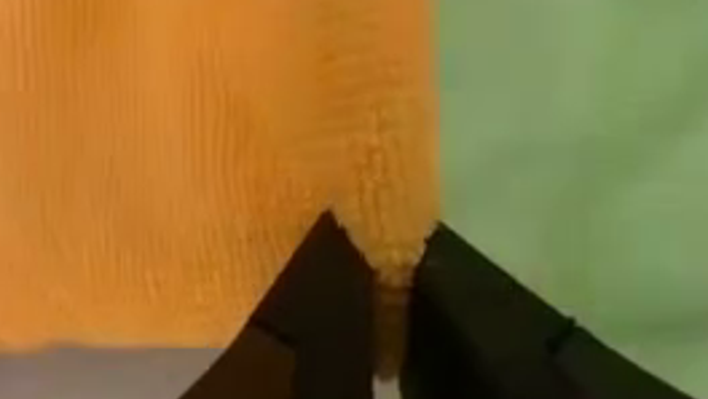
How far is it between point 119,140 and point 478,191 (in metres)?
0.065

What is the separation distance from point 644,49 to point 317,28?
0.081m

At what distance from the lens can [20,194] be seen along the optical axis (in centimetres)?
14.5

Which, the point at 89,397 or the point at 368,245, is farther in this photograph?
the point at 89,397

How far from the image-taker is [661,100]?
17.9 cm

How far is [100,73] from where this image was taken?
145 millimetres

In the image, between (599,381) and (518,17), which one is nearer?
(599,381)

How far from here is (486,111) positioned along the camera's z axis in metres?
0.162

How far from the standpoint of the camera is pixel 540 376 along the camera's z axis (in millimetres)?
67

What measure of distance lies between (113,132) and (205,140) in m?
0.018

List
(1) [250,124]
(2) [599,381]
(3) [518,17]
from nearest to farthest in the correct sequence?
1. (2) [599,381]
2. (1) [250,124]
3. (3) [518,17]

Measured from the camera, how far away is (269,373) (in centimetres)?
6.7

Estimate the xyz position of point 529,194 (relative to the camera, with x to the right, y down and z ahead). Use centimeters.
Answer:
(3.2, -0.1, 16.5)

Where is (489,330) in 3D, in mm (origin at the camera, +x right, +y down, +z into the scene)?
(11, 11, 75)

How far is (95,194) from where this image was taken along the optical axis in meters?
0.145

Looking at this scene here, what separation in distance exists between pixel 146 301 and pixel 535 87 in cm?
8.1

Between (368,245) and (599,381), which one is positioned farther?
(368,245)

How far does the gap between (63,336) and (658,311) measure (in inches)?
4.39

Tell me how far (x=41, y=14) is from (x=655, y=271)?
0.412 ft

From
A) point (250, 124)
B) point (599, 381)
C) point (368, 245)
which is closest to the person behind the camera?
point (599, 381)

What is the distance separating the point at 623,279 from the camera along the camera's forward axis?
17.3cm

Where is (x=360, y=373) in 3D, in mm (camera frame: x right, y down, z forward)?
(0, 13, 67)

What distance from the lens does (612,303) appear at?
6.74 inches
